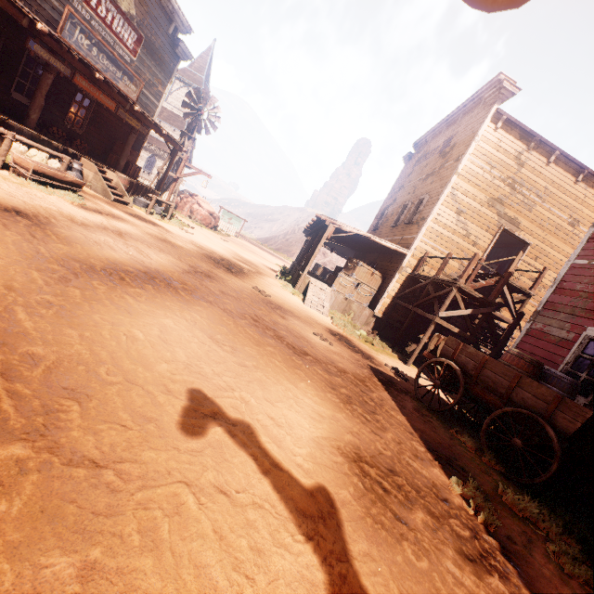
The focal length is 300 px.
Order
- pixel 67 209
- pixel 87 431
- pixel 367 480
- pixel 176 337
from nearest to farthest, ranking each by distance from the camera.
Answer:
1. pixel 87 431
2. pixel 367 480
3. pixel 176 337
4. pixel 67 209

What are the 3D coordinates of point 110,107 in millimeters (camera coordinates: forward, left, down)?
(11273, 7064, -7204)

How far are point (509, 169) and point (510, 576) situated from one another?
15.5m

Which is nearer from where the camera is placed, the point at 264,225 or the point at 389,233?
the point at 389,233

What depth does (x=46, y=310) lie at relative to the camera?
2799 millimetres

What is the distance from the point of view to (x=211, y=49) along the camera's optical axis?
36.3m

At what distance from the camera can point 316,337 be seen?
7473 millimetres

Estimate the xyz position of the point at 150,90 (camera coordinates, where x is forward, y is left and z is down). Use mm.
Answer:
(14883, 7325, -10348)

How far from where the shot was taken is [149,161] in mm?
36531

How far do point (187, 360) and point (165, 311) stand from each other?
4.11 ft

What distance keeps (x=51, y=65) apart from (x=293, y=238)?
178ft

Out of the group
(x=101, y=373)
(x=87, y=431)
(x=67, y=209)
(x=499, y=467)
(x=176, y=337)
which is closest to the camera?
(x=87, y=431)

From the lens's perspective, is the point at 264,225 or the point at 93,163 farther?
the point at 264,225

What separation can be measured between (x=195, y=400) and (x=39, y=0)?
14367mm

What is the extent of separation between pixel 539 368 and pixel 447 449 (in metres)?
2.54

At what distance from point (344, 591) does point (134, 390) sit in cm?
199

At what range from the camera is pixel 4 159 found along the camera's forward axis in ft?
23.2

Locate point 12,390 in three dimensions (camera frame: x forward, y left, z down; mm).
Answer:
(1855, 1777, 583)

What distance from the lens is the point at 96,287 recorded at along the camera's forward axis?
3.84 metres

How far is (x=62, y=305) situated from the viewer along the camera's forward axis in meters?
3.03

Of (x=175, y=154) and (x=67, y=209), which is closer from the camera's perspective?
(x=67, y=209)

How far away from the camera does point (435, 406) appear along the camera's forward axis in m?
7.16

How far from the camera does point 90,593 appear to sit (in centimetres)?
120
